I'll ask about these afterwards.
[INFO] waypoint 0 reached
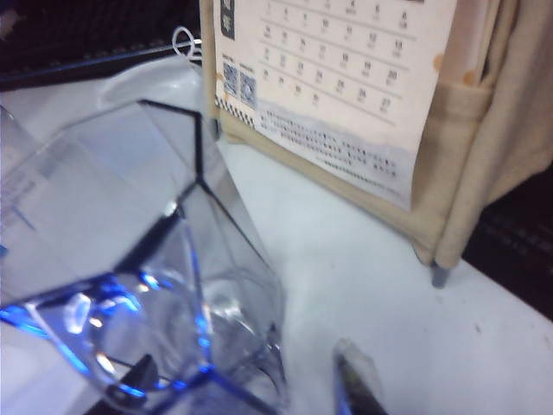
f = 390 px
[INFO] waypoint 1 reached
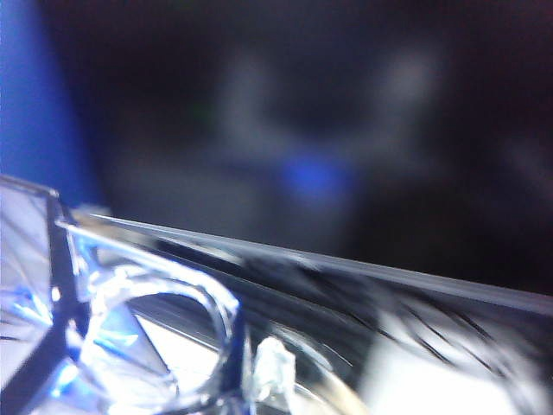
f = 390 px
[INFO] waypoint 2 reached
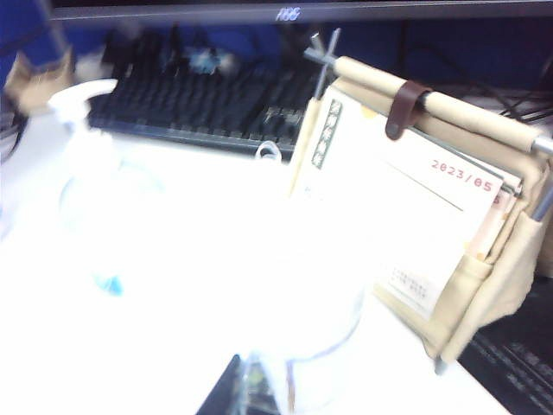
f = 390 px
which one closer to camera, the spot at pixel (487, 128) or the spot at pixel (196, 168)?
I'd say the spot at pixel (487, 128).
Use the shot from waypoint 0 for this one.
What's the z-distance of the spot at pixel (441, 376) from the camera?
Roughly 148 millimeters from the viewpoint.
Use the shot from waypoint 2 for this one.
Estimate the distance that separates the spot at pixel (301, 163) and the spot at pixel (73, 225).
~191 millimeters
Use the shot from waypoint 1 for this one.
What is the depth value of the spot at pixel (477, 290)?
It's 456 millimeters away.
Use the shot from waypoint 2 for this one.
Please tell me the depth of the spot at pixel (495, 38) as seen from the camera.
Roughly 508 millimeters from the viewpoint.
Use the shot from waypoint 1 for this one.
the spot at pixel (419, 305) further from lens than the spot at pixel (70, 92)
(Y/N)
Y.
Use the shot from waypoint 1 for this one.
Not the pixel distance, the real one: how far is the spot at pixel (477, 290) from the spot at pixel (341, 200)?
About 188 millimeters apart.
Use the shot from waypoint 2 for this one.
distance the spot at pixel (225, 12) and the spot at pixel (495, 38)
344 millimeters or so.
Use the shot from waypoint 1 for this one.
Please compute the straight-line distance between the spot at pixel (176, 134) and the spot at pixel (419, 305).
My estimate is 449 millimeters.
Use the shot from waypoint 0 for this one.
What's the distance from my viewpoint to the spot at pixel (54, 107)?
I'd estimate 406 millimeters.
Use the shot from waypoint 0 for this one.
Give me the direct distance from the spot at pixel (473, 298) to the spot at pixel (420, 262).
Roughly 26 millimeters in a straight line.
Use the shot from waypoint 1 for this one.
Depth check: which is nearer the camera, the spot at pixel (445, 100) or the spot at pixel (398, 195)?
The spot at pixel (445, 100), I think.
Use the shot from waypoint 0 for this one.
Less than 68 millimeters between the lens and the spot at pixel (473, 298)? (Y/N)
N.
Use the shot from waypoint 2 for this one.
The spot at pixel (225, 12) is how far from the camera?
462 millimeters.
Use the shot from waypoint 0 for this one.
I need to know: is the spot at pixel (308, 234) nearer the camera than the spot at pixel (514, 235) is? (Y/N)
N.
